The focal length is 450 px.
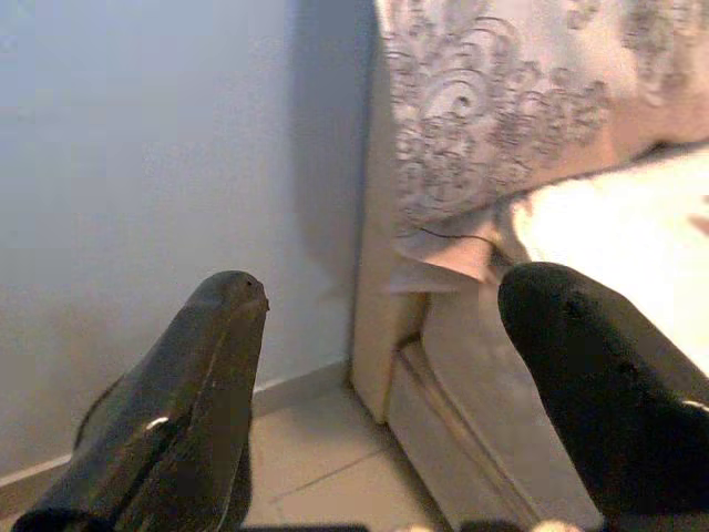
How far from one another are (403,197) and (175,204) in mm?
310

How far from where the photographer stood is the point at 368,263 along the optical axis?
730 millimetres

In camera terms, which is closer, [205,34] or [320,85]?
[205,34]

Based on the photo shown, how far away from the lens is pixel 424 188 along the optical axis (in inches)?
18.25

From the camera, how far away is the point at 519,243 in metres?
0.47

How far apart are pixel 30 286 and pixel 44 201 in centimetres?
12.8

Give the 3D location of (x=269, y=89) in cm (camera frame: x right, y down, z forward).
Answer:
(-10.5, -21.1, 55.1)

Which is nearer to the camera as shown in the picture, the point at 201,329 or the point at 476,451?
the point at 201,329

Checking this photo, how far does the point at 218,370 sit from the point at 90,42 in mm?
511

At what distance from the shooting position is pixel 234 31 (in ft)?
1.63

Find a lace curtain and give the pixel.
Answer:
(510, 100)

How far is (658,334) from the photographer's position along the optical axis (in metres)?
0.07

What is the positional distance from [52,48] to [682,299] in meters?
0.65

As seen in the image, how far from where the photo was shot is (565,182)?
19.80 inches

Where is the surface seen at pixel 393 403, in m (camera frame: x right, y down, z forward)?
(0.070, 0.258, 0.812)

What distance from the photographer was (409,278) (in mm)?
579

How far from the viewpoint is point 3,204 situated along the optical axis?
504mm
